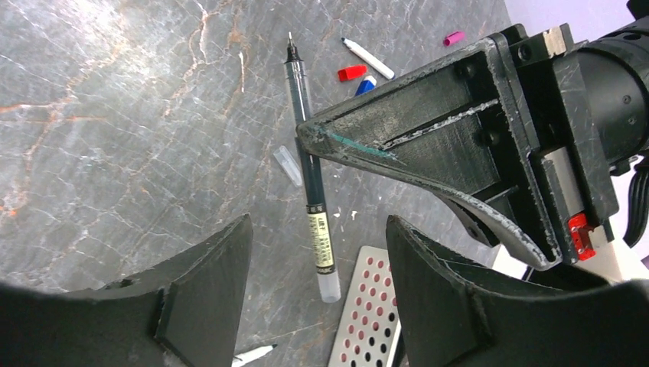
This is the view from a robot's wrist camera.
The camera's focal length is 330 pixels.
- Guess how far the surface at (294,238) is from the lens.
- 32.5 cm
- Distance from camera: which is greater, the white pen @ (367,58) or the magenta cap @ (454,37)?
- the magenta cap
- How far into the scene is the red cap @ (351,73), counting from the camera?
- 34.5 cm
- Of the two, the surface at (48,158) and the perforated metal plate @ (367,313), which one is farther back?
- the perforated metal plate @ (367,313)
- For my depth test, please say which of the surface at (140,238) and the surface at (54,222) is the farther object.
- the surface at (140,238)
